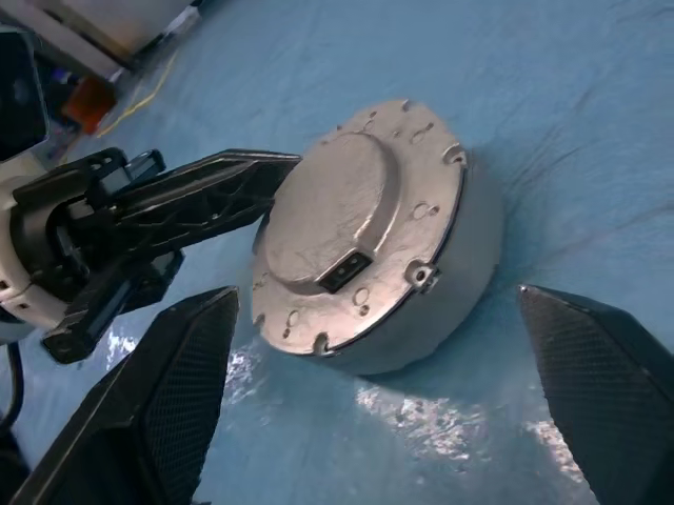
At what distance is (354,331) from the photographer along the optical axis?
11.3cm

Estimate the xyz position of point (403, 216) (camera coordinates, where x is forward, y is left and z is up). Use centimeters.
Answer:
(11.9, -2.0, 1.0)

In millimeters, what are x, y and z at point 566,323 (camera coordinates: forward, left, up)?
(82, -46, -14)

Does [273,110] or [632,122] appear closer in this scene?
[632,122]

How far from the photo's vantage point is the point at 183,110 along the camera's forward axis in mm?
512

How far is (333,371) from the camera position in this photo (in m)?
0.167

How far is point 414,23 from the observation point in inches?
9.52

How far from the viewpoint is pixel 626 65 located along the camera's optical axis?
0.462ft

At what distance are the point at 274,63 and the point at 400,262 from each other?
0.317m

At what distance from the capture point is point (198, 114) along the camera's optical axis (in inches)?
18.24

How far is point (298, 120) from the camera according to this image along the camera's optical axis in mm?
289

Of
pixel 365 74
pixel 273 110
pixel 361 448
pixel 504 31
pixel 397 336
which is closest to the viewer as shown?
pixel 397 336

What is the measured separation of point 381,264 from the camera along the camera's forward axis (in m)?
0.117

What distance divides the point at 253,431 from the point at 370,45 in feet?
0.773

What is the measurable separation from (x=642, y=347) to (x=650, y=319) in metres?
0.049

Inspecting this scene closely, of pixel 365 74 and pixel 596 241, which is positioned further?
pixel 365 74

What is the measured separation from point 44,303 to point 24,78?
0.081 meters

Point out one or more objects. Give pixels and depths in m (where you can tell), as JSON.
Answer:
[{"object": "motor housing", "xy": [469, 264]}, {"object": "lid", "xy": [348, 210], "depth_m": 0.126}]
